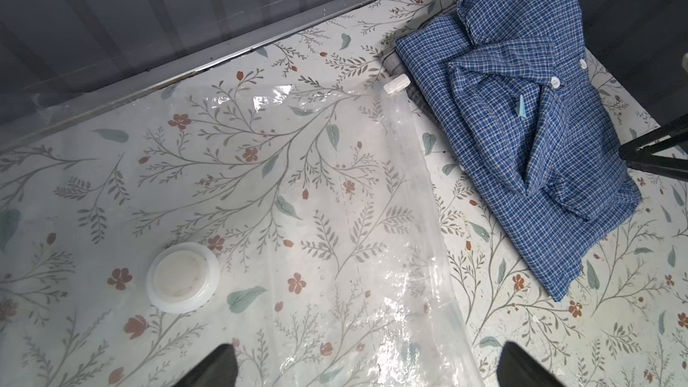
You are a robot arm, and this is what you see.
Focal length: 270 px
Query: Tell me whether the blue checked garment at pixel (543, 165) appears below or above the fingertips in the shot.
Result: above
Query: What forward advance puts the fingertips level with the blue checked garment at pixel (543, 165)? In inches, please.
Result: 8.8 in
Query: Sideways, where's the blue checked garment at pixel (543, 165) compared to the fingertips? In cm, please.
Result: right 19.8 cm
